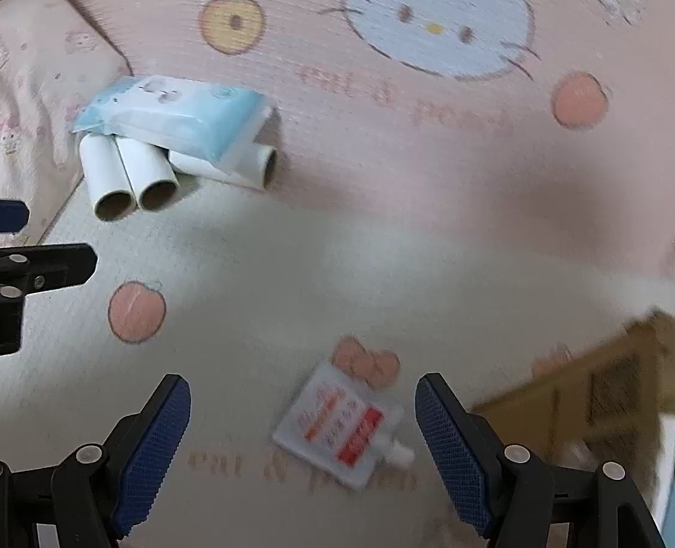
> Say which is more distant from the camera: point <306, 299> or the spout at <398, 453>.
Of point <306, 299> and the spout at <398, 453>, the one farther from the camera is point <306, 299>.
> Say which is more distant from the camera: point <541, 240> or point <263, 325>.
Of point <541, 240> and point <263, 325>, the one farther from the camera is point <541, 240>.
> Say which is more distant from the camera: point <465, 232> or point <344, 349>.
Of point <465, 232> and point <344, 349>, the one farther from the camera is point <465, 232>.
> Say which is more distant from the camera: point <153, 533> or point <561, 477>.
Of point <153, 533> and point <561, 477>, the one farther from the camera is point <153, 533>.
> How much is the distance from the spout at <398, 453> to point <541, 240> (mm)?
Measured in 3D, the distance from the spout at <398, 453> to point <541, 240> is 265 millimetres.
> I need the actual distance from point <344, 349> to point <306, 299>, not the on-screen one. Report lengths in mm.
The distance from point <344, 349> to point <306, 299> is 53 millimetres.
